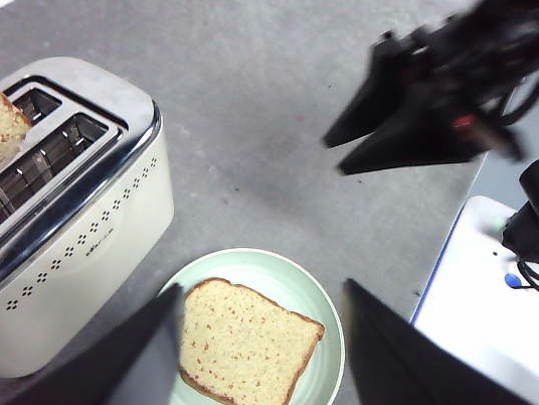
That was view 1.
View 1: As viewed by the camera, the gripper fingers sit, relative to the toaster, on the right.
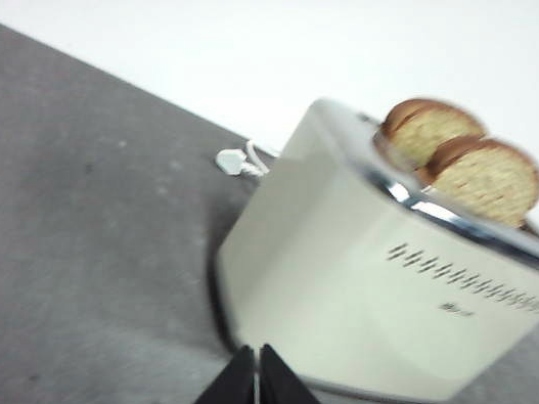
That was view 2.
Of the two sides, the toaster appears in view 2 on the right.
